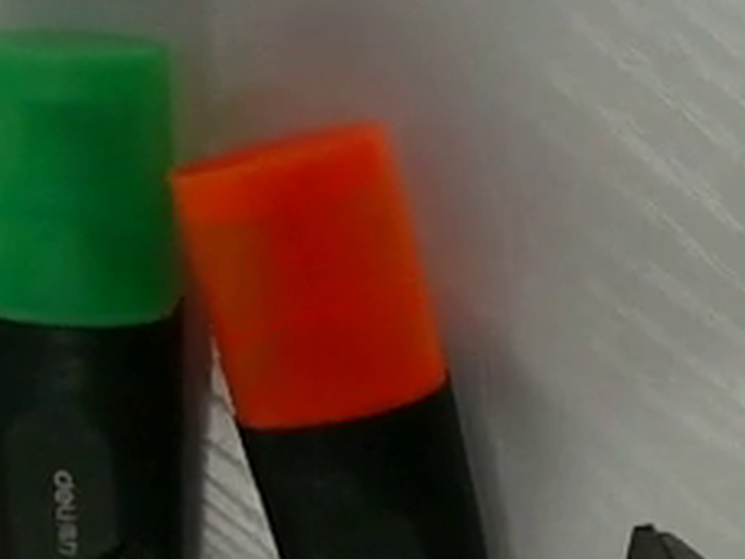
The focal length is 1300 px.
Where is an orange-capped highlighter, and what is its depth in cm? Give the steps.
Position in the image: (298, 220)
Edge pixels: (273, 525), (470, 478)
Span in the image = √((470 − 273)² + (525 − 478)²) = 203 px
Real span ≈ 2.6 cm
Depth = focal length × real span / span in the image = 1300 × 2.6 / 203 = 16.7 cm
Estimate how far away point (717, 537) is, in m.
0.181
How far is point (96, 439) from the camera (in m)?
0.165
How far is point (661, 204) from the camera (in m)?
0.164
